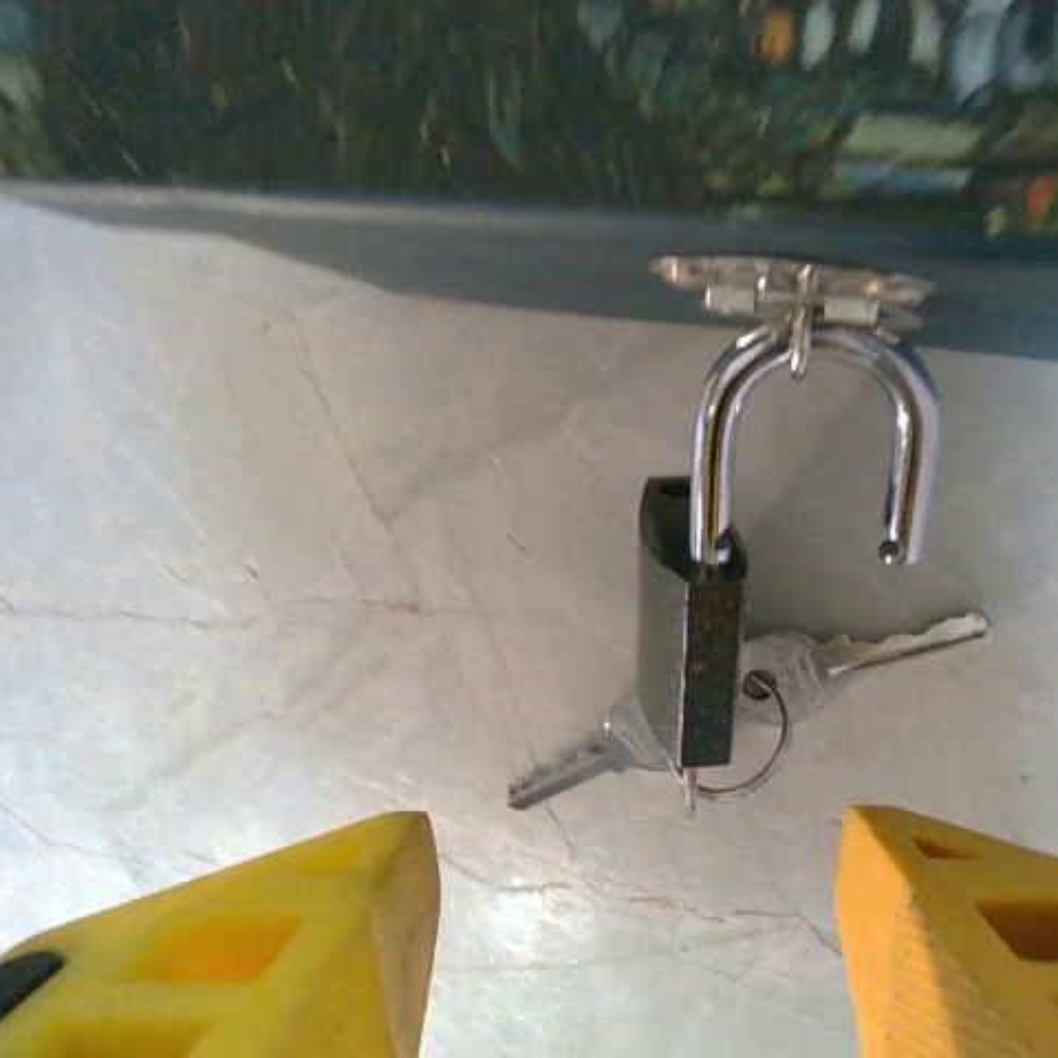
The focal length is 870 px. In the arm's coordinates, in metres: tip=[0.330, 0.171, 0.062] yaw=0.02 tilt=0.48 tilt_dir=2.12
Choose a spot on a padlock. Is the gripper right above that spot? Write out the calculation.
Padlock: pixel (691, 640)
Going straight down, the gripper lands at: (675, 791)
Error right in the image ~ 0.003 m
Error up in the image ~ 0.021 m
Image right, in the arm's axes = (cos(yaw), sin(yaw)) = (cos(0.02), sin(0.02)) = (1.000, 0.020)
Image up, in the arm's axes = (-sin(yaw), cos(yaw)) = (-0.020, 1.000)
Move = error right * image right + error up * image up = 0.003 * (1.000, 0.020) + 0.021 * (-0.020, 1.000) = (0.003, 0.021) m
Target = tip + move = (0.330, 0.171) + (0.003, 0.021) = (0.333, 0.192) m
Distance to move = sqrt(0.003**2 + 0.021**2) = 0.021 m
Lined up (within 0.02 m)? 0.021 >= 0.02, so no
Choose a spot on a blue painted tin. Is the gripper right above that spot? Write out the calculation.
Blue painted tin: pixel (587, 89)
Going straight down, the gripper lands at: (675, 791)
Error right in the image ~ 0.005 m, ignoring height (the point only appears left of the landing spot because of the viewpoint)
Error up in the image ~ 0.068 m
Image right, in the arm's axes = (cos(yaw), sin(yaw)) = (cos(0.02), sin(0.02)) = (1.000, 0.020)
Image up, in the arm's axes = (-sin(yaw), cos(yaw)) = (-0.020, 1.000)
Move = error right * image right + error up * image up = 0.005 * (1.000, 0.020) + 0.068 * (-0.020, 1.000) = (0.004, 0.068) m
Target = tip + move = (0.330, 0.171) + (0.004, 0.068) = (0.334, 0.239) m
Distance to move = sqrt(0.004**2 + 0.068**2) = 0.068 m
Lined up (within 0.02 m)? 0.068 >= 0.02, so no
